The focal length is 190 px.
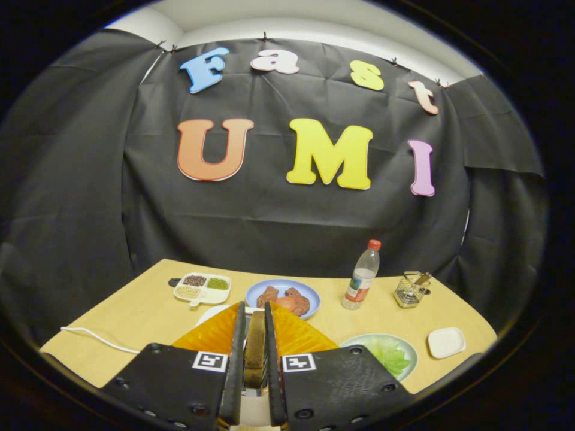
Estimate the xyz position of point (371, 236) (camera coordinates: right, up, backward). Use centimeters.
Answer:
(38.0, -10.3, -80.4)

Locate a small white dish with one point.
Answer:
(447, 342)

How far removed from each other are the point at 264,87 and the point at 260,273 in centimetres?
94.3

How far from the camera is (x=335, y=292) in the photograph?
0.594 metres

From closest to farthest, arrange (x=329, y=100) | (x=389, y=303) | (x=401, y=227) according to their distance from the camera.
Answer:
1. (x=389, y=303)
2. (x=329, y=100)
3. (x=401, y=227)

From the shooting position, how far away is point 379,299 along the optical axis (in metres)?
0.537

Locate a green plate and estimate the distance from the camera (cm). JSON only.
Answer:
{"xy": [359, 340], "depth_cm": 31.3}

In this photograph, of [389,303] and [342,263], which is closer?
[389,303]

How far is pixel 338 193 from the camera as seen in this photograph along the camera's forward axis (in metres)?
0.776

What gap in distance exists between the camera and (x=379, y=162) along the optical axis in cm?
76.7

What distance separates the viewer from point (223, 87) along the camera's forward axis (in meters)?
0.650

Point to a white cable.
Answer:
[94, 338]

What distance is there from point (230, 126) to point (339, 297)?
2.757 ft

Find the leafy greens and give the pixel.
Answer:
[390,355]

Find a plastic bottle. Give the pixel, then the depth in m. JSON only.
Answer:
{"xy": [360, 276], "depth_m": 0.463}

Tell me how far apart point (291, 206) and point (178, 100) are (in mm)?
770

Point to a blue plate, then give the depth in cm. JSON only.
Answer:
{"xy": [310, 291], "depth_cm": 53.9}

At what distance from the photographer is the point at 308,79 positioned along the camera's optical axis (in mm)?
677

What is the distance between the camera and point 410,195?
77.9 centimetres

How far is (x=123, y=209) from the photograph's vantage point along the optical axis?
599mm

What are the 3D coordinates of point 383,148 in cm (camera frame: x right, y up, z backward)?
(45.1, 35.2, -75.7)

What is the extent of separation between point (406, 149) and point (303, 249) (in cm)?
75.2

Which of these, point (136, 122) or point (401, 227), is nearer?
point (136, 122)
